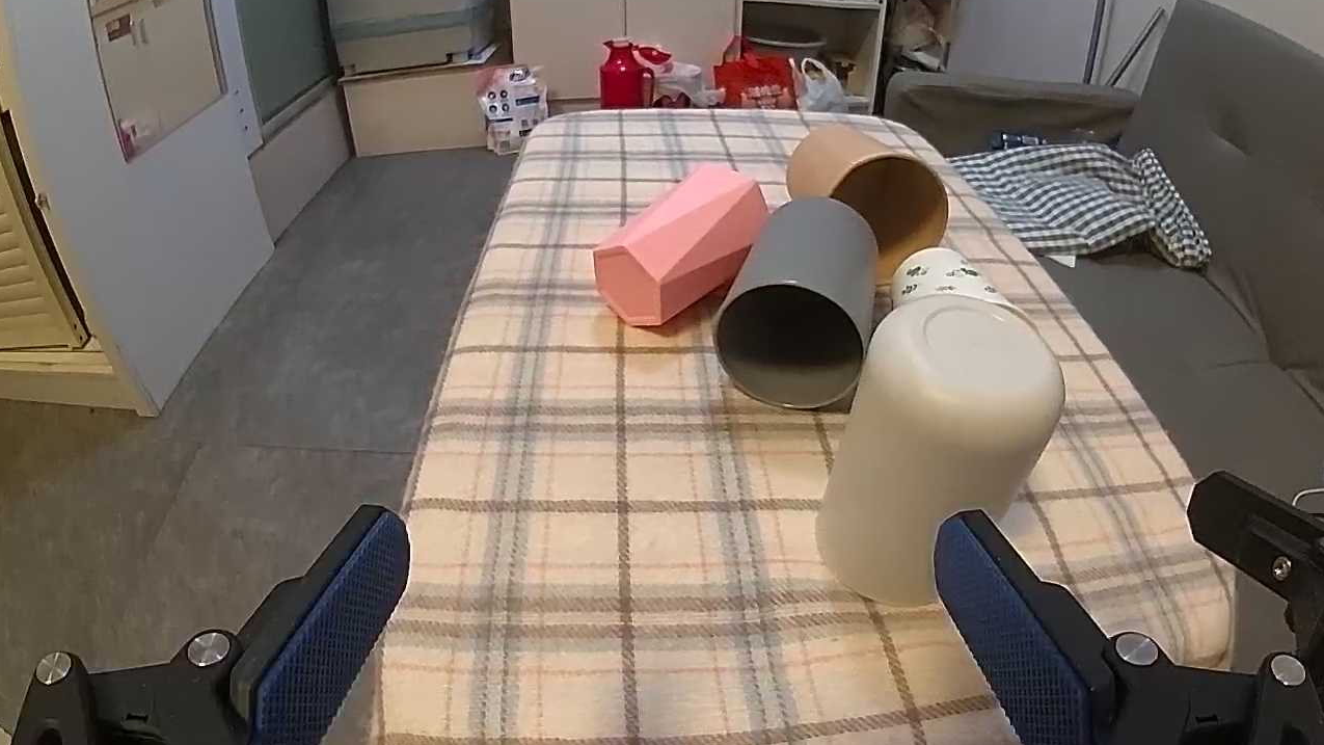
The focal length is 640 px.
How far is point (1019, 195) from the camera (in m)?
0.904
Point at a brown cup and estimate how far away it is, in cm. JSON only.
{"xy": [871, 192], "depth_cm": 43.0}
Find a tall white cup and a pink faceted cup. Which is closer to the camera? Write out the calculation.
Tall white cup: at (939, 442), depth ~ 17.0 cm
Pink faceted cup: at (679, 260), depth ~ 32.5 cm
Comparison: 17.0 < 32.5
Closer: tall white cup
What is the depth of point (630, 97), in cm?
160.6
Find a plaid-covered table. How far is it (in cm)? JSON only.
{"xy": [591, 556], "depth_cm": 23.5}
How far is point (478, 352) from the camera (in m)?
0.327
